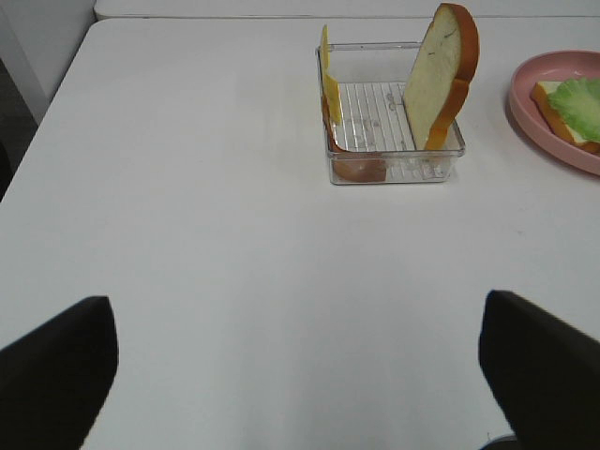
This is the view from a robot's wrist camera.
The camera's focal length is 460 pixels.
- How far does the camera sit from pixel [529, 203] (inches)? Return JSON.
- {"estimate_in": 18.2}
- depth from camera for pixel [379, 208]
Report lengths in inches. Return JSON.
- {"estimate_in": 18.0}
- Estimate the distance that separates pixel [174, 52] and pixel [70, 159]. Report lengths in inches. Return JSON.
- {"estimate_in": 8.7}
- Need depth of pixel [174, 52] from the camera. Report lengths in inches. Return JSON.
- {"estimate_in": 24.8}
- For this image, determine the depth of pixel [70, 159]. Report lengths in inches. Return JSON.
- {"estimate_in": 19.5}
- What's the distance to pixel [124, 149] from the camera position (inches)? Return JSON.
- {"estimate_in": 20.0}
